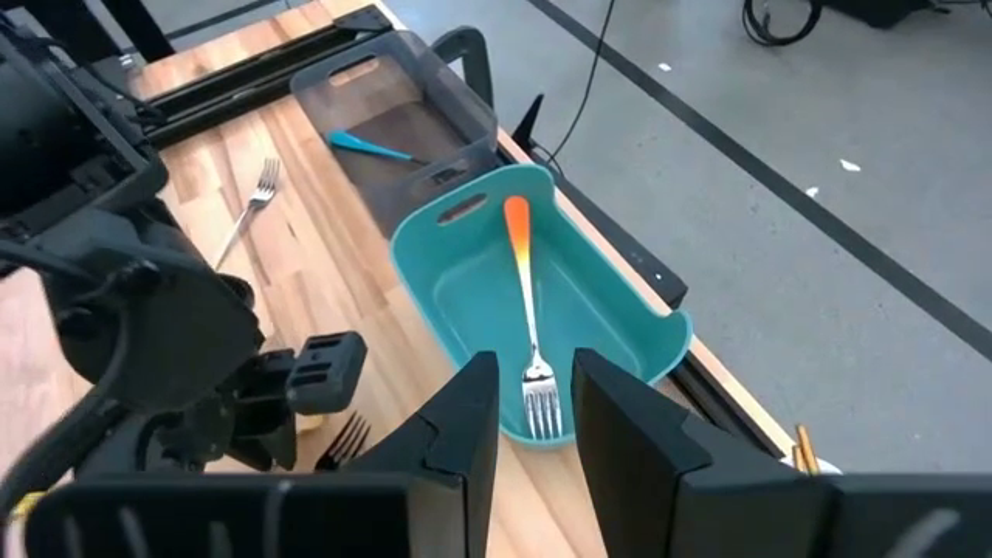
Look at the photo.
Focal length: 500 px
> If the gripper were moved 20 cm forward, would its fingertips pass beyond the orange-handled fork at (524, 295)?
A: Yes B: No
B
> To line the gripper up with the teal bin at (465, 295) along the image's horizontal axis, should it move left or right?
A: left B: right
A
